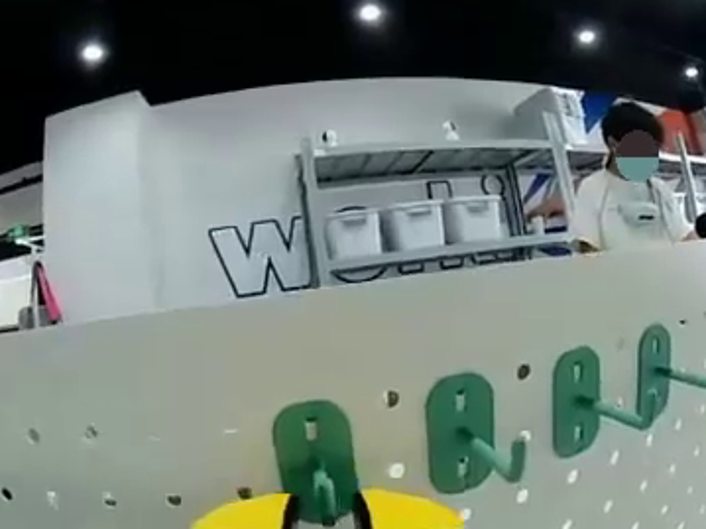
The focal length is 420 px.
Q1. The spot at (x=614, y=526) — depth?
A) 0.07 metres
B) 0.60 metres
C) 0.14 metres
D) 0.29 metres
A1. C)

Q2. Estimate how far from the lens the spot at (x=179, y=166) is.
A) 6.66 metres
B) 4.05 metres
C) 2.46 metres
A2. C)

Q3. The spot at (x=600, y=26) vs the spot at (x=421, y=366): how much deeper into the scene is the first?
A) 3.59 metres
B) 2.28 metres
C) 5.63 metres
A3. B)

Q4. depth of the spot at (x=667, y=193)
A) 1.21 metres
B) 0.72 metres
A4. A)

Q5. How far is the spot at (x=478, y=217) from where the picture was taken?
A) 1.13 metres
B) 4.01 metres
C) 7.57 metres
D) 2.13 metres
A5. D)

